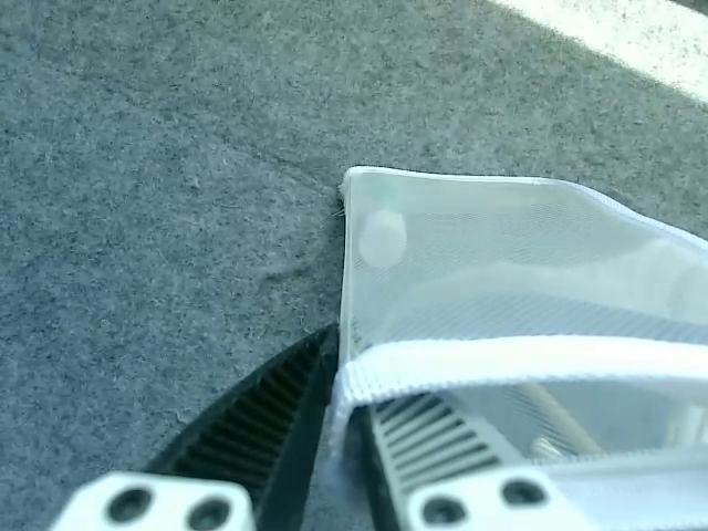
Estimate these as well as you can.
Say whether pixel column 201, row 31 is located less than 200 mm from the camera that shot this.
nope
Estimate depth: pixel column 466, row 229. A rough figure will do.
Pixel column 466, row 229 sits about 277 mm away.
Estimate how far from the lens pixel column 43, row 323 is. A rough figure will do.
Maybe 282 mm.
